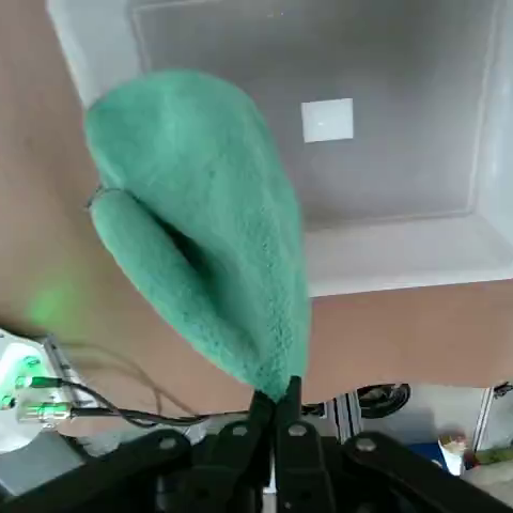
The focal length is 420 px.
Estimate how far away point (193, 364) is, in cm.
56.8
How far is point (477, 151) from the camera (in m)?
0.397
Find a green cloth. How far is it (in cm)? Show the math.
Position in the image: (196, 211)
Edge pixels: (124, 272), (296, 203)
Span in pixels = √((296 - 124)² + (272 - 203)²) = 185 px
Real span ≈ 8.1 cm
Distance from the camera = focal length × real span / span in pixels = 420 × 8.1 / 185 = 18.4 cm
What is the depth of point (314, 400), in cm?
62.3
